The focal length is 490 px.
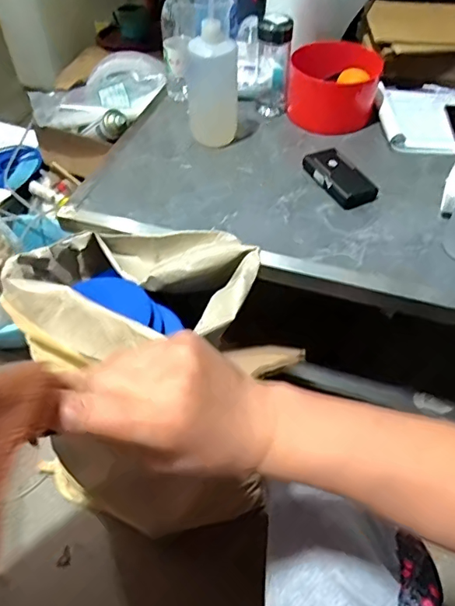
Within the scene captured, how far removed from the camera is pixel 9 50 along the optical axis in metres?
1.649

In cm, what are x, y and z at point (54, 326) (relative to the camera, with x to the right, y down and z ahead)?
(-21.6, 3.0, 61.2)

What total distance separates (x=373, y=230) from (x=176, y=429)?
0.592 metres

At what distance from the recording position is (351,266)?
70.9 centimetres

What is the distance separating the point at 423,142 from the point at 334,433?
0.800m

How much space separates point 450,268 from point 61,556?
2.642 ft

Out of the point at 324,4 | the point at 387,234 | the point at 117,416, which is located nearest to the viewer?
the point at 117,416

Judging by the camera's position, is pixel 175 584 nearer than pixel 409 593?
No

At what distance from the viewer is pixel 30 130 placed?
1317 millimetres

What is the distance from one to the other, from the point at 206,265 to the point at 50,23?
1.324m

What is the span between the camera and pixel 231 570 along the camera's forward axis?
0.877 metres

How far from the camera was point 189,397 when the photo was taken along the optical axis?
9.77 inches

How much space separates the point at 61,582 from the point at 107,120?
0.949m

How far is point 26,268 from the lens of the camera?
2.301 feet

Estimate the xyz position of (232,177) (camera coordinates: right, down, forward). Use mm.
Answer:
(9, -216, 834)

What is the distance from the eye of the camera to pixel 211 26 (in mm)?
762

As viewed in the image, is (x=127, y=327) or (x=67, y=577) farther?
(x=67, y=577)

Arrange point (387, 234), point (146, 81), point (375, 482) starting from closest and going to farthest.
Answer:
point (375, 482) < point (387, 234) < point (146, 81)

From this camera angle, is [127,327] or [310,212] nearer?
[127,327]

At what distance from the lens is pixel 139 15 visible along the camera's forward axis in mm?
1648

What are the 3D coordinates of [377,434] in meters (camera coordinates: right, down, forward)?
(0.089, 0.078, 0.290)

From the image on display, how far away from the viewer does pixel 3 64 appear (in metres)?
1.661

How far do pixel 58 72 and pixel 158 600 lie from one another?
157.9cm
